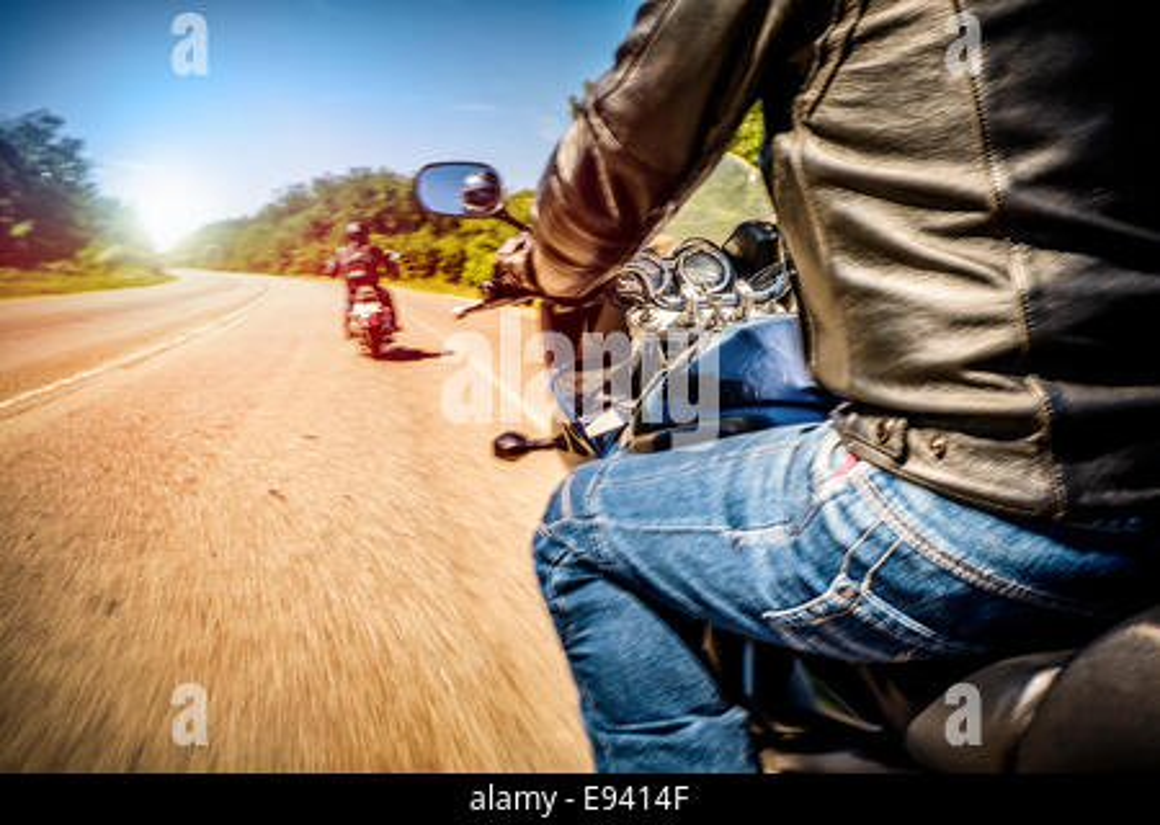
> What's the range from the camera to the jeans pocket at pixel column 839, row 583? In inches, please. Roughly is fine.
27
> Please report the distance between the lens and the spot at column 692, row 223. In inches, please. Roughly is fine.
50
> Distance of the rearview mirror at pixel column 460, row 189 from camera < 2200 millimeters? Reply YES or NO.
YES
